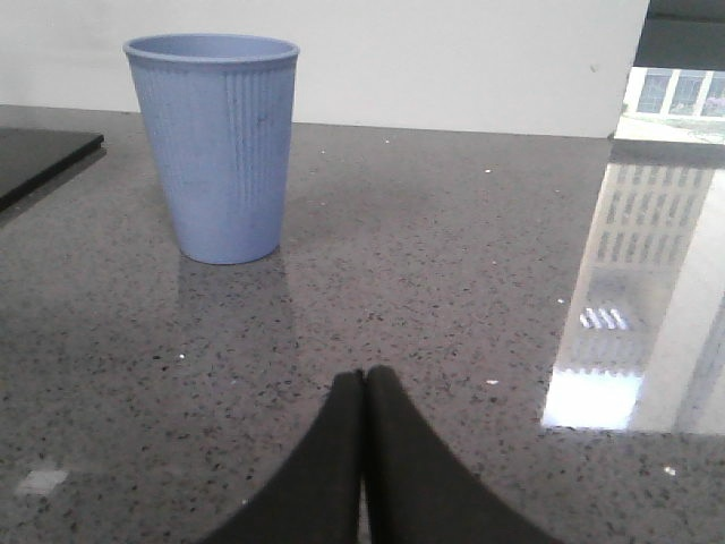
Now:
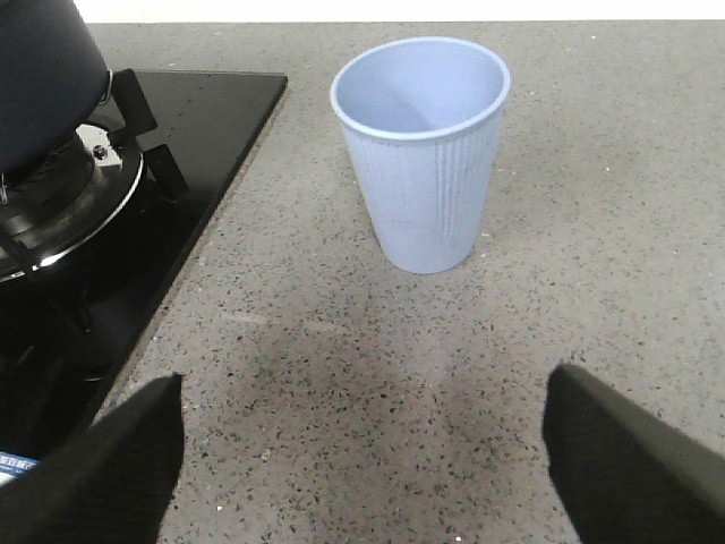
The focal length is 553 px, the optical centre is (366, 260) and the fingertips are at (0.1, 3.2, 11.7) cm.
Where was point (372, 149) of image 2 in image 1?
[159, 81]
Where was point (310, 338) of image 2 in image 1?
[75, 315]
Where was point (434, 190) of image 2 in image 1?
[227, 138]
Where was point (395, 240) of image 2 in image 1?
[189, 213]
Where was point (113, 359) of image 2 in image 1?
out of view
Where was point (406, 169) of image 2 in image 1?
[195, 105]
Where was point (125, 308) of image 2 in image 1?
out of view
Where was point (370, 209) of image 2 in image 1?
[163, 173]
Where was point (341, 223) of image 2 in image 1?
[137, 231]
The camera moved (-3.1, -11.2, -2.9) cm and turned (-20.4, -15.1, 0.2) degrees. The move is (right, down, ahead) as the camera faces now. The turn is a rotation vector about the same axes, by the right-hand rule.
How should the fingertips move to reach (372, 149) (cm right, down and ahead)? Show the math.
Same point in image 1: (159, 81)
Lens distortion: small
Without the rotation = (159, 81) rotated by (20.4, 15.1, -0.2) degrees = (289, -154)
Shift in y = -154 − 149 = -303 px
Pixels from centre = -154 − 260 = -414 px
Depth = (focal length × move down − pixels from centre × move ahead) ÷ shift = (553 × (-11.2) − (-414) × (-2.9)) ÷ (-303) = (-6193.6 − 1200.6) ÷ (-303) = -7394.2 ÷ (-303) = 24.4 cm
Right of the camera = (x − centre x) × depth ÷ focal length = (372 − 366) × 24.4 ÷ 553 = 0.3 cm
Down from the camera = (y − centre y) × depth ÷ focal length = (149 − 260) × 24.4 ÷ 553 = -4.9 cm
Offset = (right, down, depth) − fingertips = (0.3, -4.9, 24.4) − (0.1, 3.2, 11.7) = (0.2, -8.1, 12.7) cm
Between the fingers? no
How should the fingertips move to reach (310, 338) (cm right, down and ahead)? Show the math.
Same point in image 1: (75, 315)
Lens distortion: small
Without the rotation = (75, 315) rotated by (20.4, 15.1, -0.2) degrees = (238, 119)
Shift in y = 119 − 338 = -219 px
Pixels from centre = 119 − 260 = -141 px
Depth = (focal length × move down − pixels from centre × move ahead) ÷ shift = (553 × (-11.2) − (-141) × (-2.9)) ÷ (-219) = (-6193.6 − 408.9) ÷ (-219) = -6602.5 ÷ (-219) = 30.1 cm
Right of the camera = (x − centre x) × depth ÷ focal length = (310 − 366) × 30.1 ÷ 553 = -3.0 cm
Down from the camera = (y − centre y) × depth ÷ focal length = (338 − 260) × 30.1 ÷ 553 = 4.2 cm
Offset = (right, down, depth) − fingertips = (-3.0, 4.2, 30.1) − (0.1, 3.2, 11.7) = (-3.1, 1.0, 18.4) cm
Between the fingers? no
